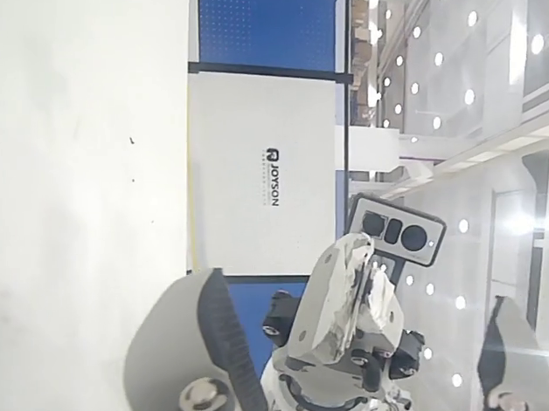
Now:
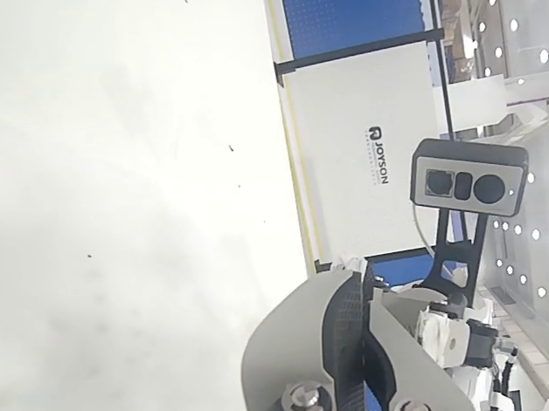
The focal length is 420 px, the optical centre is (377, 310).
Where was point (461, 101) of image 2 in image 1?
[359, 144]
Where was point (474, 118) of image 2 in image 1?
[368, 162]
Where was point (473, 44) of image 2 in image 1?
[376, 95]
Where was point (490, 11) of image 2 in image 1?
[396, 70]
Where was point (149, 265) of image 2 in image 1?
[29, 246]
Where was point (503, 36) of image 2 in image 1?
[404, 95]
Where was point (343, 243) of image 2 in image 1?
[221, 255]
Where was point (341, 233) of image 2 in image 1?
[220, 245]
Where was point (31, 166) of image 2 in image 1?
out of view
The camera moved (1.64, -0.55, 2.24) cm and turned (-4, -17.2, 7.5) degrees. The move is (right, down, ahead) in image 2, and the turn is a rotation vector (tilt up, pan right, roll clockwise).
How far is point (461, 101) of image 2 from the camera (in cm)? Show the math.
Same point in image 1: (359, 144)
Lens distortion: small
Corrected for the turn = (359, 144) rotated by (4, 17.2, -7.5) degrees = (463, 100)
Parallax in x = 463 - 461 = 2 px, too small to triangulate
Depth by eye ~ 549.0 cm
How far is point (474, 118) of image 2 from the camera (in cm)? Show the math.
Same point in image 1: (368, 162)
Lens distortion: small
Corrected for the turn = (368, 162) rotated by (4, 17.2, -7.5) degrees = (475, 117)
Parallax in x = 475 - 474 = 1 px, too small to triangulate
Depth by eye ~ 559.3 cm
